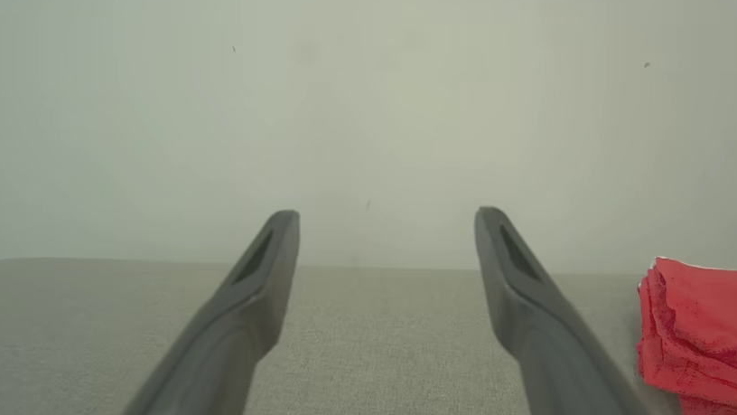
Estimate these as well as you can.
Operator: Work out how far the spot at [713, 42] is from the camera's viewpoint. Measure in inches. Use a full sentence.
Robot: The spot at [713, 42] is at a depth of 16.0 inches.
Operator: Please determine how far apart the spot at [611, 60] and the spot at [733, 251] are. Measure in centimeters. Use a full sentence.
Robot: Measured point to point, the spot at [611, 60] and the spot at [733, 251] are 26.9 centimeters apart.
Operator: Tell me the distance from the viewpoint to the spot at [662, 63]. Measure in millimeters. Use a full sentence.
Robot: Seen from the camera, the spot at [662, 63] lies at a depth of 419 millimeters.
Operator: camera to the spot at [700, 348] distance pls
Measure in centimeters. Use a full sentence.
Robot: Looking through the camera, the spot at [700, 348] is about 23.6 centimeters away.
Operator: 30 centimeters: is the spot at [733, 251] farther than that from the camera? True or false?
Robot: True
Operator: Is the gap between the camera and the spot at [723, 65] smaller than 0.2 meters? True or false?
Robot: False
